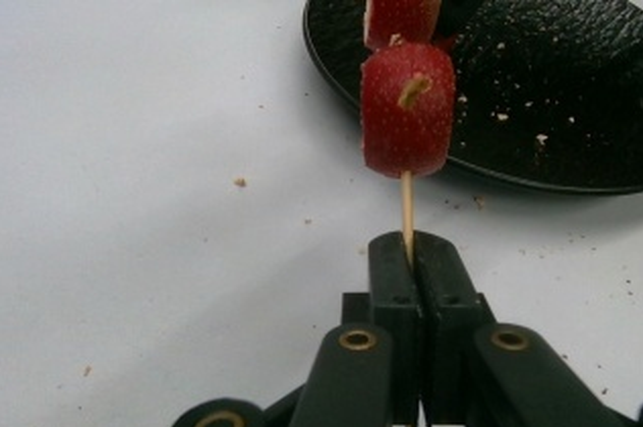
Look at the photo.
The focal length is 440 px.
How far does the thin wooden skewer at [407, 240] sit from the cored red fruit slice at [407, 76] (cm)? No need to be exact. Reply in plain English. The distance separating the cored red fruit slice at [407, 76] and the thin wooden skewer at [407, 240] is roughly 3 cm.
How wide do my fingers need to spread to hold the cored red fruit slice at [407, 76] (cm)? No need to be exact. Reply in plain English. The cored red fruit slice at [407, 76] measures 2 cm across.
I'd like the distance from the camera to the cored red fruit slice at [407, 76]. (in cm) No need to be exact. Reply in plain English. Measured from the camera, the cored red fruit slice at [407, 76] is 8 cm away.
